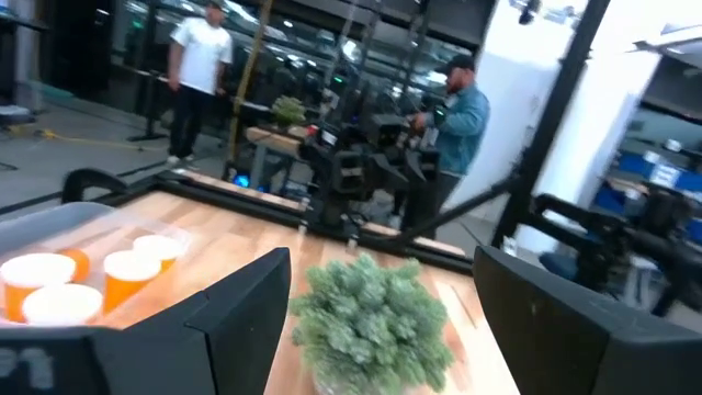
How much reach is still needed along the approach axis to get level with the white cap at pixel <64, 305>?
about 12.8 cm
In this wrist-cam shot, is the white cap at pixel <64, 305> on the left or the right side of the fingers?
left
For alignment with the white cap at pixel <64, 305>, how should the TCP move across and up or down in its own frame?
left 23.2 cm / down 11.1 cm
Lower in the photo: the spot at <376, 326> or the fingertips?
the spot at <376, 326>
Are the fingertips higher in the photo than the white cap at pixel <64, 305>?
yes
